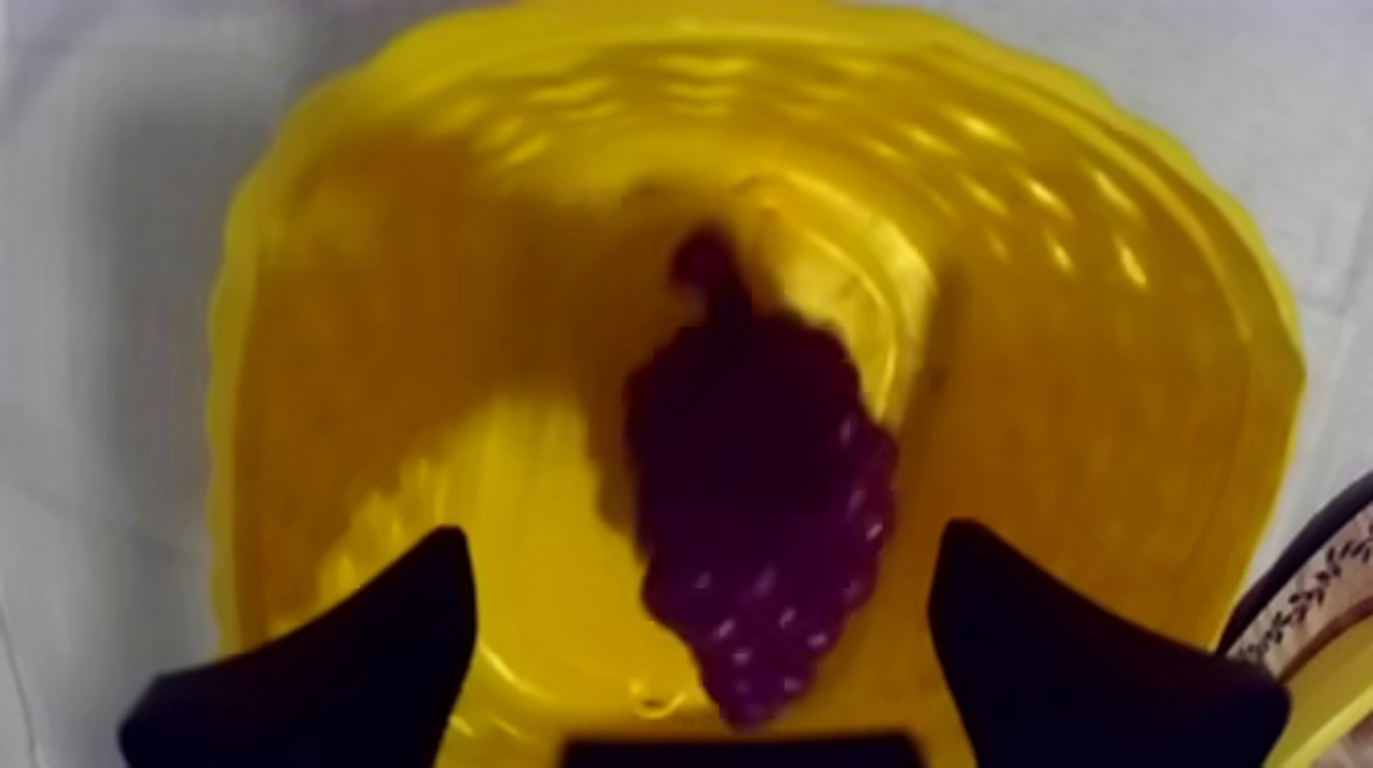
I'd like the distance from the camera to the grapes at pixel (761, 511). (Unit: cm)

Approx. 18.2cm

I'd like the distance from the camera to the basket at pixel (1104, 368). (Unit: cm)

Approx. 16.5cm

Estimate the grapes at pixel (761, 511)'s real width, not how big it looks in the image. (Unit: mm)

Approx. 64mm

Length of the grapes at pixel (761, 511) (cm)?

Approx. 11.9cm

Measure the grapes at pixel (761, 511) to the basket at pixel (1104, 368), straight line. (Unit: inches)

Approx. 3.5in

